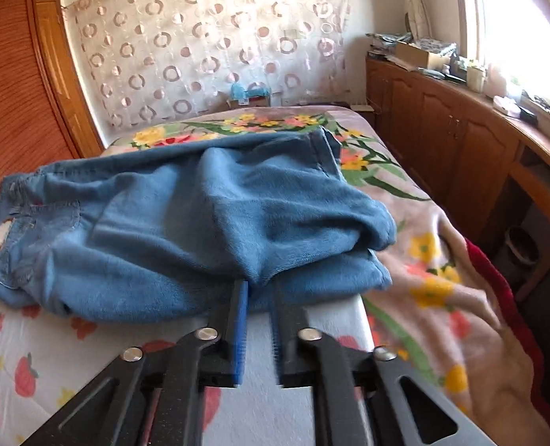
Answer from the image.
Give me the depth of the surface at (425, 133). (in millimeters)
About 1228 mm
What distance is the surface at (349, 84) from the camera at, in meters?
About 1.831 m
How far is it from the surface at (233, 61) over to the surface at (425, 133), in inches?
About 58.7 in
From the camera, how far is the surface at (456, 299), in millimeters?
About 325 mm
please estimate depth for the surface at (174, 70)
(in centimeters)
About 169.9 cm
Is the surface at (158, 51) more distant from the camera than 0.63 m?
Yes
